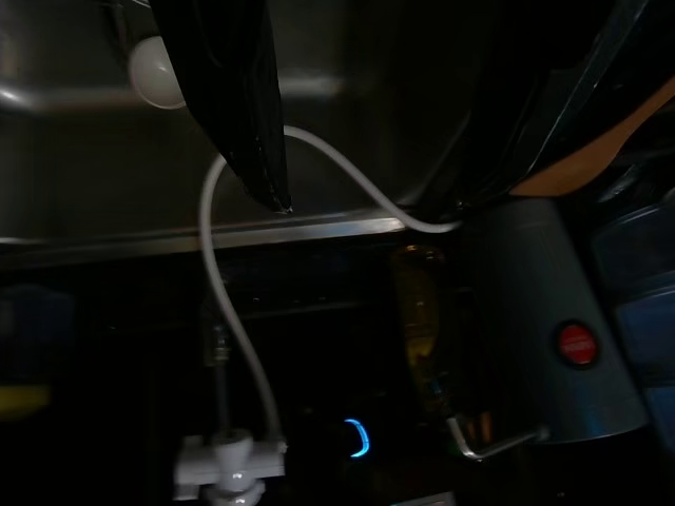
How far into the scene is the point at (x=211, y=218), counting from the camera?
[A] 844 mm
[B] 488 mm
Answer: B
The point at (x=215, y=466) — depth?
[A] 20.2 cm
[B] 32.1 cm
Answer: B
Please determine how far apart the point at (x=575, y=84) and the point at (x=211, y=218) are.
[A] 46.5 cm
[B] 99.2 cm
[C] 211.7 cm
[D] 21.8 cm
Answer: A
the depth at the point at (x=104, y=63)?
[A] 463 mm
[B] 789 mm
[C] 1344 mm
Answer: A
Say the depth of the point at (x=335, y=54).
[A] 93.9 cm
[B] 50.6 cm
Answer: B
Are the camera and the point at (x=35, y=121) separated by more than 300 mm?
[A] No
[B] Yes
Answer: B
